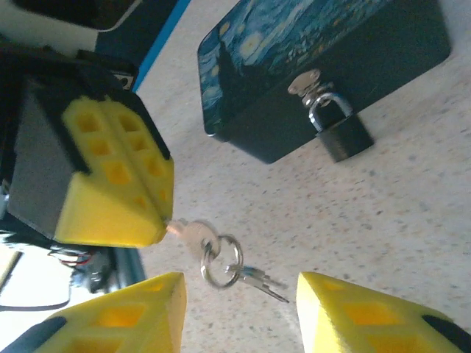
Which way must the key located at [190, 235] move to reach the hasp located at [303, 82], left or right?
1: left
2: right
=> 2
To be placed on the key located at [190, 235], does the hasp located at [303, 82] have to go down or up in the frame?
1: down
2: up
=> 1
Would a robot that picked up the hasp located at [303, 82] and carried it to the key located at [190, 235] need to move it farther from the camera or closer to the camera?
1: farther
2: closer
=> 2
